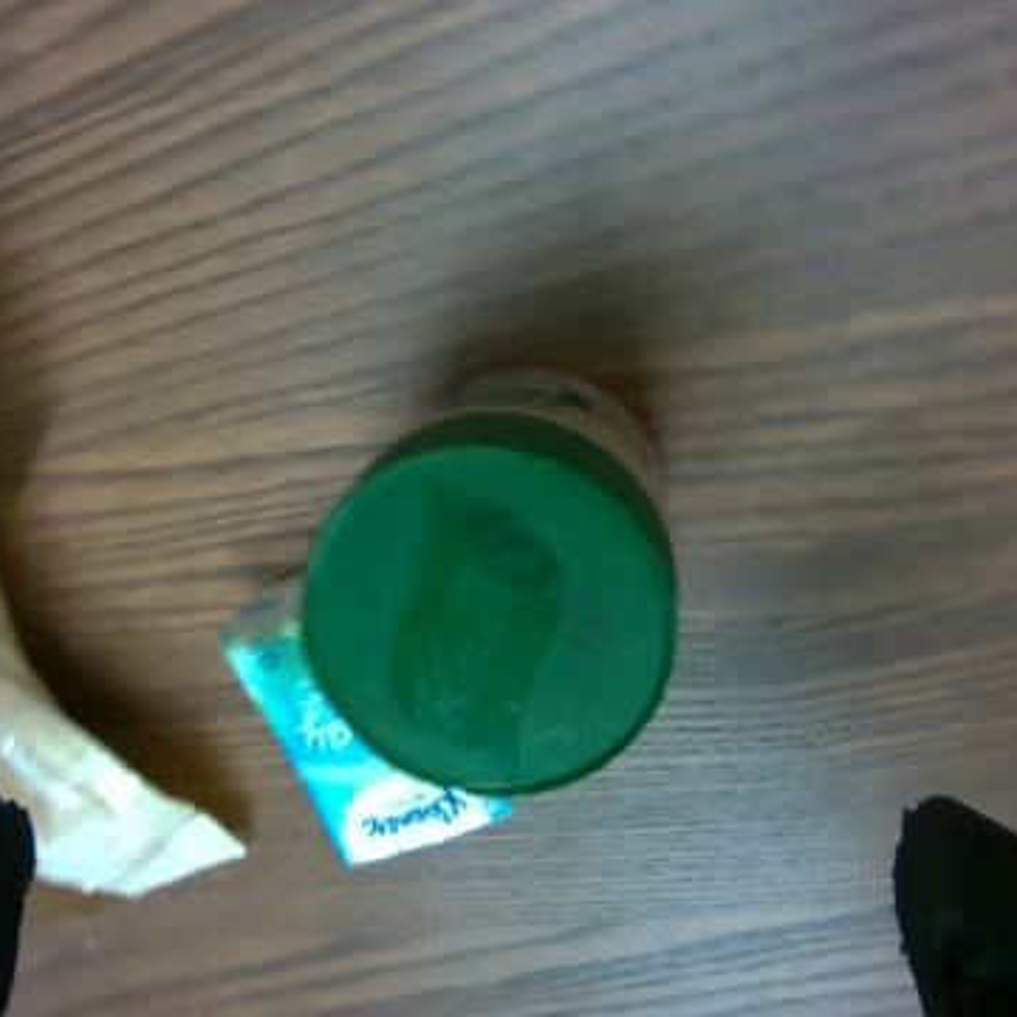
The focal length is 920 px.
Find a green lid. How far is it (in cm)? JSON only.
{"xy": [492, 580], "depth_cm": 15.4}
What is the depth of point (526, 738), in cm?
16.1
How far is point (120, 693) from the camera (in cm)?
27.3
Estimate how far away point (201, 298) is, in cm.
23.4
